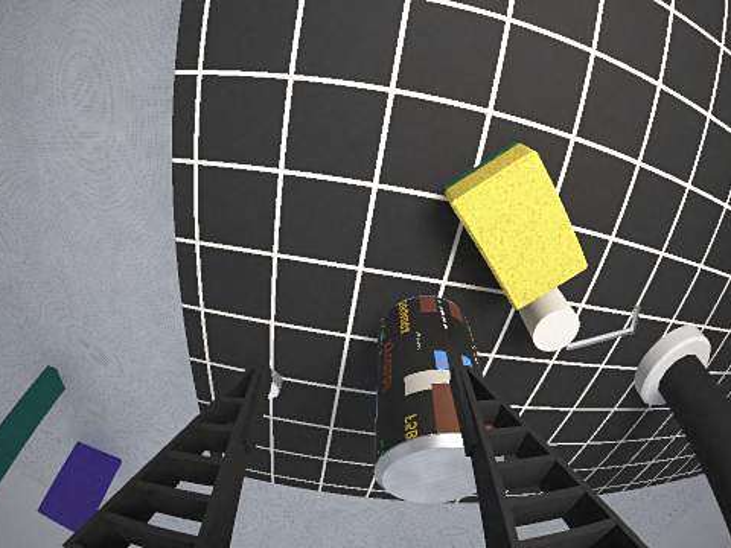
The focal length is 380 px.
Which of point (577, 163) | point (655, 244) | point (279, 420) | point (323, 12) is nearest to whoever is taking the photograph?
point (323, 12)

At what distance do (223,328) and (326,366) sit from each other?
88 millimetres

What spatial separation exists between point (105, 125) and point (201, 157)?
1266mm

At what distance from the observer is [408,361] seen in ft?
0.657

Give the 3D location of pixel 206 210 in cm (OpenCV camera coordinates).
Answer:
(-10.5, -4.2, 23.1)

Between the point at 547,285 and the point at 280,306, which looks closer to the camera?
the point at 547,285

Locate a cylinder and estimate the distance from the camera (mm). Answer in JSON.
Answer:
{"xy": [550, 321], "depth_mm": 222}

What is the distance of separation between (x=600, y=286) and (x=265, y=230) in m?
0.247

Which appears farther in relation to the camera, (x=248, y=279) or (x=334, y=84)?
(x=248, y=279)

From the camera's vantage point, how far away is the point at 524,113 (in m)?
0.193

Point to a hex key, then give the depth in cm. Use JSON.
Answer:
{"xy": [608, 335], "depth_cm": 26.4}

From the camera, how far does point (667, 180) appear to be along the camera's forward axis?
0.203m

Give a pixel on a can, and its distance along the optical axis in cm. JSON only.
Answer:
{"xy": [422, 402], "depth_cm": 17.1}

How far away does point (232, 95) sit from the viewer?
0.637 ft

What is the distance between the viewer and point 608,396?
306 millimetres

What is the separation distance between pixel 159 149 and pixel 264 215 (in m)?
1.148

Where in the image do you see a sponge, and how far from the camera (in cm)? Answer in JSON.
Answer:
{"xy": [518, 223], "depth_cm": 19.4}

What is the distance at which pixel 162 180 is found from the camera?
1.157 metres

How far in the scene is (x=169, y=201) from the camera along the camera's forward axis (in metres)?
1.196

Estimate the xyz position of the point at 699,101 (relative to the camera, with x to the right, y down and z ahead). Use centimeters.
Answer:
(23.8, -12.2, 17.1)

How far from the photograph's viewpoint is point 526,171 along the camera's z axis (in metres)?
0.180
